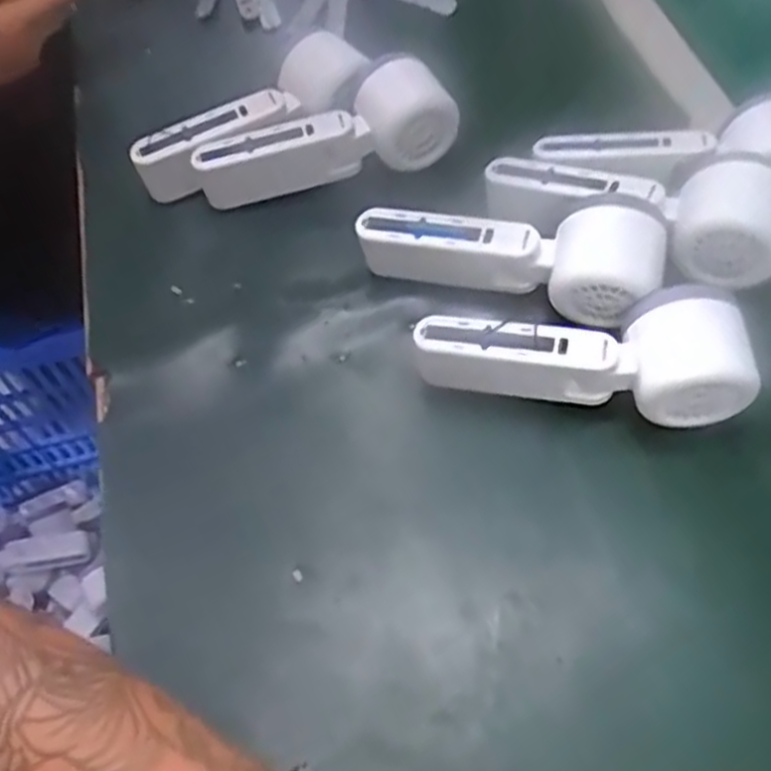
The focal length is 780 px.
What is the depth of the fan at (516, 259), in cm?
44.3
